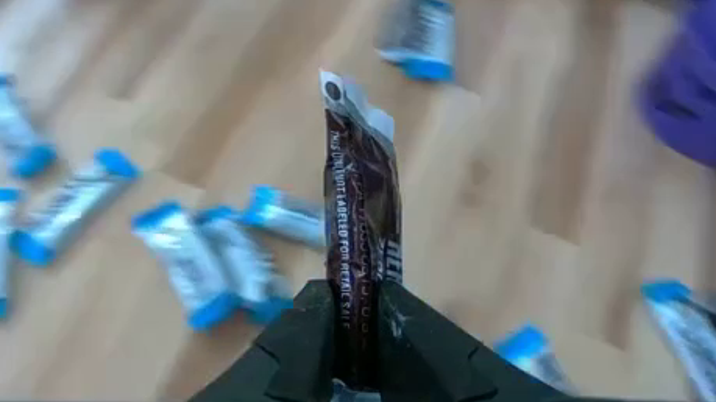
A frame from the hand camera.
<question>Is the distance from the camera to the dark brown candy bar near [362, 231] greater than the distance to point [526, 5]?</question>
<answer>No.</answer>
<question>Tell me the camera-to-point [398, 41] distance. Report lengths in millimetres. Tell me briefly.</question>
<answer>Somewhere near 437 mm.</answer>
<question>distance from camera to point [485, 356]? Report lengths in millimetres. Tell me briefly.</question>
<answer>The depth is 73 mm.</answer>
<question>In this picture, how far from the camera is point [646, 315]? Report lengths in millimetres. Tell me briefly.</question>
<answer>The depth is 362 mm.</answer>
